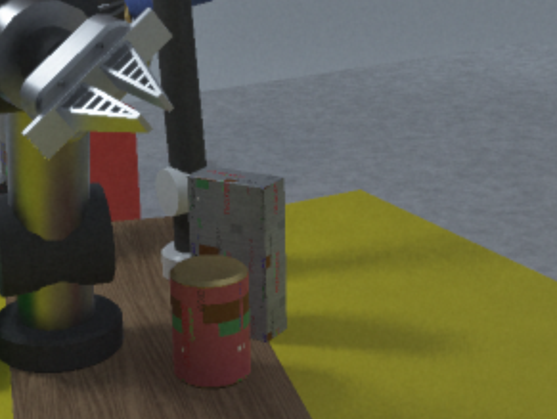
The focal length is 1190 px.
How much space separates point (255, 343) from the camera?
1211 mm

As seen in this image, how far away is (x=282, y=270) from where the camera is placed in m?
1.215

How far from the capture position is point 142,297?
4.352ft

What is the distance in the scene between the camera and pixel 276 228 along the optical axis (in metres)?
1.191

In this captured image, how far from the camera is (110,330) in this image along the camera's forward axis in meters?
1.169

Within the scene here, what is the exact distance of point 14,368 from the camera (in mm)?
1159

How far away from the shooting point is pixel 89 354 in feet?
3.780

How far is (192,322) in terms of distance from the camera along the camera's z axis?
109.2 cm
